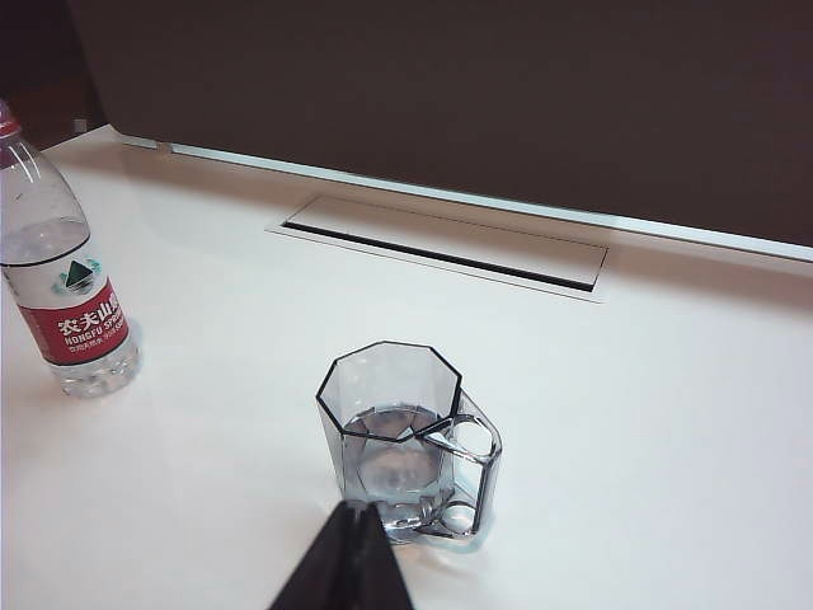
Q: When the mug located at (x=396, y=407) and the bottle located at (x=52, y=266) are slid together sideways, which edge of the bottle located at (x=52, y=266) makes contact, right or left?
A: Right
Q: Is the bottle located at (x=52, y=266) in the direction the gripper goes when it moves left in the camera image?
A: Yes
